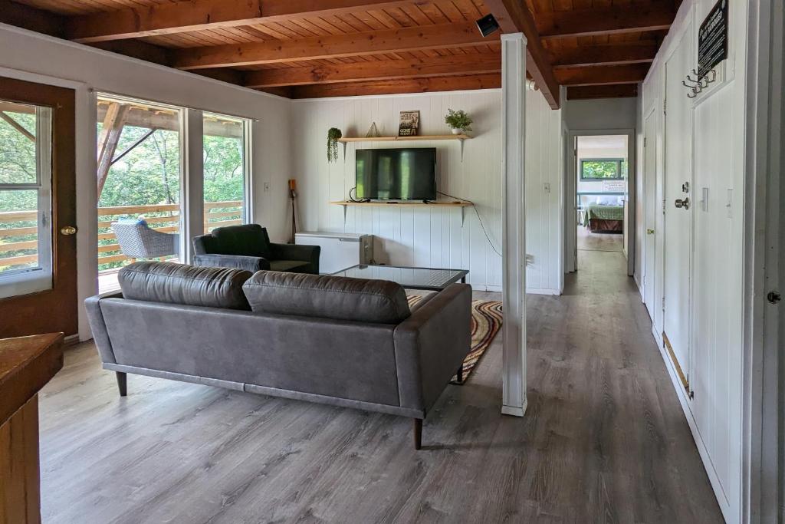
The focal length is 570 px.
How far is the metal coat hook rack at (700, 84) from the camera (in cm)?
264.1
